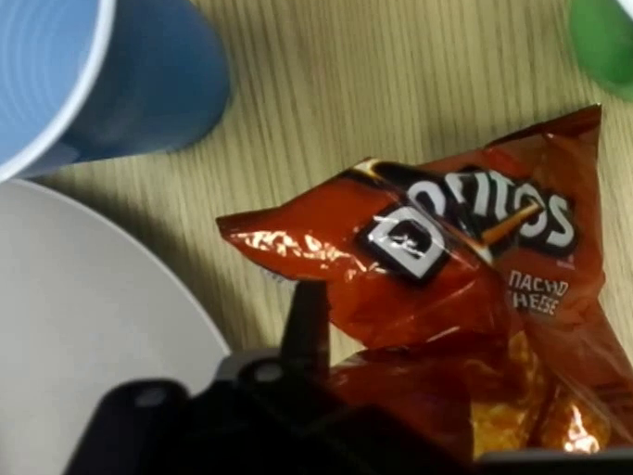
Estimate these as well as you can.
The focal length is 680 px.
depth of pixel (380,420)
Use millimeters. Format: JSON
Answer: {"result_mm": 96}
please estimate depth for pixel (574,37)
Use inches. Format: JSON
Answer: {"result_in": 9.1}
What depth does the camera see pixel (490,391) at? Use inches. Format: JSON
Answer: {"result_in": 6.3}
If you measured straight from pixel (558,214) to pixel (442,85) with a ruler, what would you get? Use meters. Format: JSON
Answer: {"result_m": 0.073}
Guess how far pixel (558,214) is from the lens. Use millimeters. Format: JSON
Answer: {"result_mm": 195}
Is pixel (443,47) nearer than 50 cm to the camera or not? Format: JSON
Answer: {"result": true}
